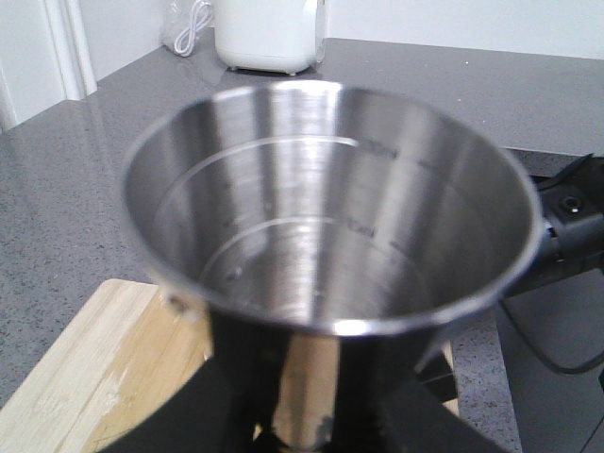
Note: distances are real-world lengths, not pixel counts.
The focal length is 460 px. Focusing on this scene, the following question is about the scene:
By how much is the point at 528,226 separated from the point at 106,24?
93.1 centimetres

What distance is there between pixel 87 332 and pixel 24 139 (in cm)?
42.1

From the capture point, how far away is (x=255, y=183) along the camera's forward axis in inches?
4.36

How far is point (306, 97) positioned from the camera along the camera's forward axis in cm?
10.4

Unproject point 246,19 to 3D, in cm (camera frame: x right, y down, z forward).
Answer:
(-10.4, -35.0, 86.9)

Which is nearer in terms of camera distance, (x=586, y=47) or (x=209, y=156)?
(x=209, y=156)

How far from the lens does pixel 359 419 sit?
0.069 m

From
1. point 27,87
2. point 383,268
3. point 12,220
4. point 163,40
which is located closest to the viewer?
point 383,268

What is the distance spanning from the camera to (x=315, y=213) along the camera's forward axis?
12.0 cm

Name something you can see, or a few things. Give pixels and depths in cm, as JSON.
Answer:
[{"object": "steel measuring cup", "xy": [322, 217], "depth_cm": 12.0}, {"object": "white appliance", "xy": [270, 32], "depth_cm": 87.4}]

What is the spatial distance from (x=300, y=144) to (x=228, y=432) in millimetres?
66

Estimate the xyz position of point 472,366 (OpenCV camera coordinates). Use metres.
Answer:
(0.127, 0.119, 0.351)

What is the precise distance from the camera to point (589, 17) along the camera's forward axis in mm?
1086

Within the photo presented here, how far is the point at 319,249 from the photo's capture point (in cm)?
12.4

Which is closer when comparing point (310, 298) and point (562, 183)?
point (310, 298)

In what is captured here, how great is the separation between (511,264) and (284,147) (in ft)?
0.187

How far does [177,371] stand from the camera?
0.314 m

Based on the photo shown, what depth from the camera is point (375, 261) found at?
0.394ft
